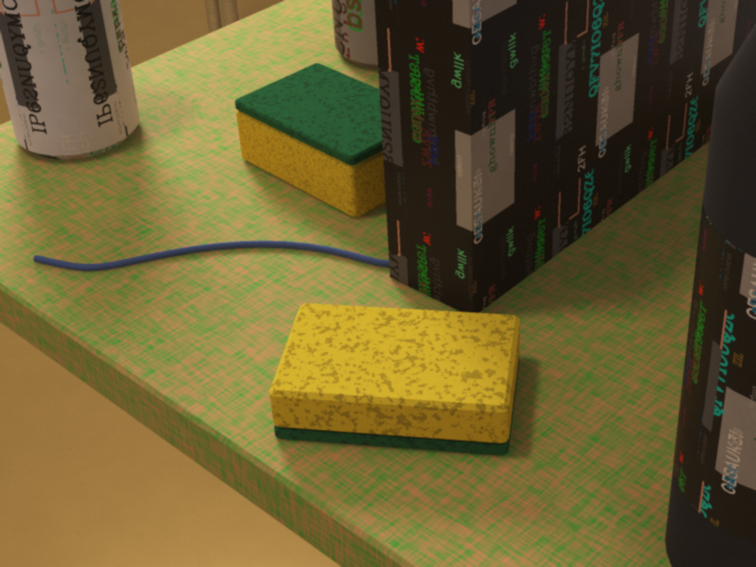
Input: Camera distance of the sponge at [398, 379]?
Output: ~20.8 in.
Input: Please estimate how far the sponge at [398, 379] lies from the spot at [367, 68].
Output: ~13.6 in.
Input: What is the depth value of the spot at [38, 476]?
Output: ~66.6 in.
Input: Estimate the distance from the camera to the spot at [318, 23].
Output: ~34.9 in.
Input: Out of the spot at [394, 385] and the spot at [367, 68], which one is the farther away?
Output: The spot at [367, 68].
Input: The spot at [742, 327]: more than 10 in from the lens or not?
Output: Yes.
